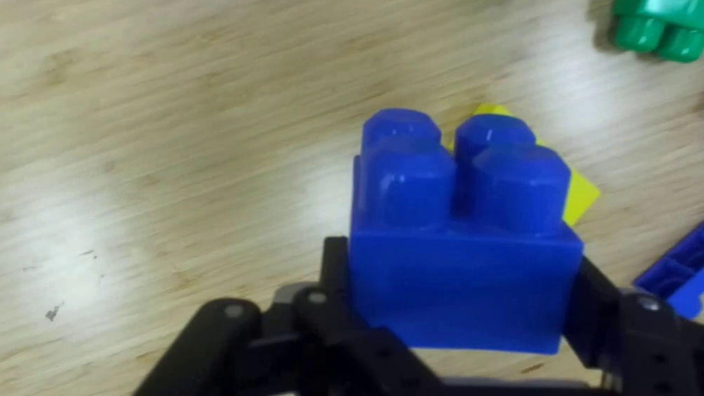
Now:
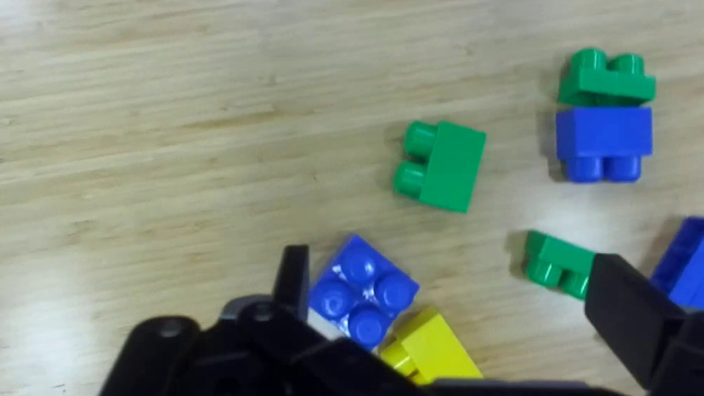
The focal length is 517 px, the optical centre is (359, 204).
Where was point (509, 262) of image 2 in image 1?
[593, 32]
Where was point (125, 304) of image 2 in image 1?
[140, 149]
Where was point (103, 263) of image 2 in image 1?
[100, 102]
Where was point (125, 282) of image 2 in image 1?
[134, 122]
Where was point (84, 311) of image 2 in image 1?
[93, 164]
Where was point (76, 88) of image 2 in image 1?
out of view
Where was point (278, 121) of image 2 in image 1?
out of view
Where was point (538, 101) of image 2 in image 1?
out of view
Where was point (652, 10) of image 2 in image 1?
out of view
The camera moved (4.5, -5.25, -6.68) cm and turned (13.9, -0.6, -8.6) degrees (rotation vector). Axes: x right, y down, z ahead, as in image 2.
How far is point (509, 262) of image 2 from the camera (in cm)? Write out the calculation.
Same point in image 1: (593, 32)
Lens distortion: small
Without the rotation = (593, 32) rotated by (-13.9, 0.6, 8.6) degrees = (603, 198)
Shift in x = 603 - 509 = 94 px
Pixels from centre = 603 - 359 = 244 px
Depth = (focal length * move right - pixels from centre * move ahead) / shift = (517 * 4.5 - 244 * (-6.68)) / 94 = (2326.5 - (-1629.92)) / 94 = 3956.42 / 94 = 42.1 cm
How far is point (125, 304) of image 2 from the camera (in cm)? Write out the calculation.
Same point in image 1: (140, 149)
Lens distortion: small
Without the rotation = (140, 149) rotated by (-13.9, 0.6, 8.6) degrees = (148, 243)
Shift in y = 243 - 304 = -61 px
Pixels from centre = 243 - 204 = 39 px
Depth = (focal length * move down - pixels from centre * move ahead) / shift = (517 * (-5.25) - 39 * (-6.68)) / (-61) = (-2714.25 - (-260.52)) / (-61) = -2453.73 / (-61) = 40.2 cm
